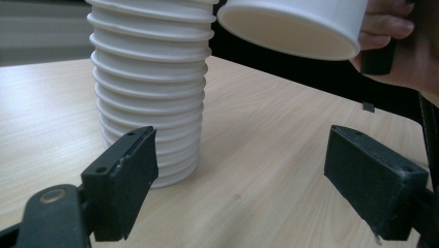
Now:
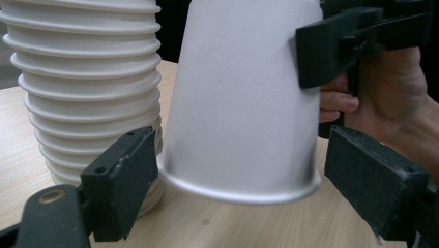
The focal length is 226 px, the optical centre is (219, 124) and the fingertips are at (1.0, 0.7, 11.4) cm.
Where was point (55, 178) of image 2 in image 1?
[106, 144]
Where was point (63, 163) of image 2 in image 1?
[114, 131]
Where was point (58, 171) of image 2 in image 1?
[109, 138]
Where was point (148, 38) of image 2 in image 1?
[204, 27]
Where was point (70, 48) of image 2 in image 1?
[141, 28]
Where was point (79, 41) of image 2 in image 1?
[148, 24]
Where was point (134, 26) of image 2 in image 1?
[193, 14]
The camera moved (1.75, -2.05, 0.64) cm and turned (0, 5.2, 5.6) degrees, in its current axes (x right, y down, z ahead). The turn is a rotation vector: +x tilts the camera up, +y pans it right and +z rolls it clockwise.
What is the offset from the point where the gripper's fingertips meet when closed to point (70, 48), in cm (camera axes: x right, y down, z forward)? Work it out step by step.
Same point in image 1: (141, 28)
Lens distortion: small
Without the rotation = (141, 28) rotated by (0, -5.2, -5.6) degrees = (108, 34)
Parallax in x = 108 - 70 = 38 px
Pixels from centre = 108 - 219 = -111 px
Depth = (focal length · move right - pixels from centre · move ahead) / parallax = (226 · 1.75 - (-111) · 0.64) / 38 = (395.5 - (-71.04)) / 38 = 466.54 / 38 = 12.3 cm
Right of the camera = (x - centre x) · depth / focal length = (70 - 219) · 12.3 / 226 = -8.1 cm
Down from the camera = (y - centre y) · depth / focal length = (48 - 124) · 12.3 / 226 = -4.1 cm
Offset = (right, down, depth) - fingertips = (-8.1, -4.1, 12.3) - (1.0, 0.7, 11.4) = (-9.1, -4.8, 0.9) cm
Between the fingers? no
